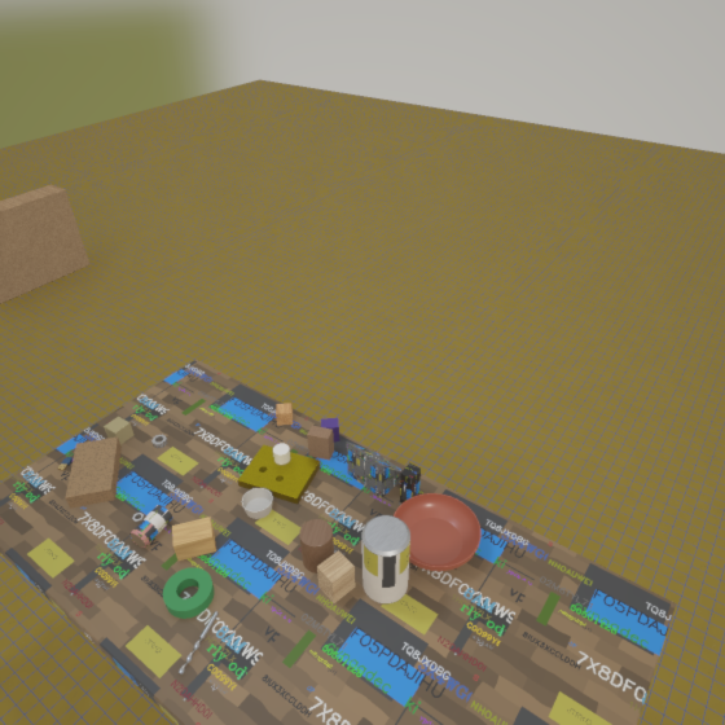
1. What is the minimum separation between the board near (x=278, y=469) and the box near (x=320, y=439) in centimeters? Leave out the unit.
1.6
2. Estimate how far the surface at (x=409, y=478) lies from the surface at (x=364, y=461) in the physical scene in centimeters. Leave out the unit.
8.6
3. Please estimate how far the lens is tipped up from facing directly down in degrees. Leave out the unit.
53
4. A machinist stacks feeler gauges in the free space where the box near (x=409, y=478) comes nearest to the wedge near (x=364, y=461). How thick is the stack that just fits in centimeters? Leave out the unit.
2.4
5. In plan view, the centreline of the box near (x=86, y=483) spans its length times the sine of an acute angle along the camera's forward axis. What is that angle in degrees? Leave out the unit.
76
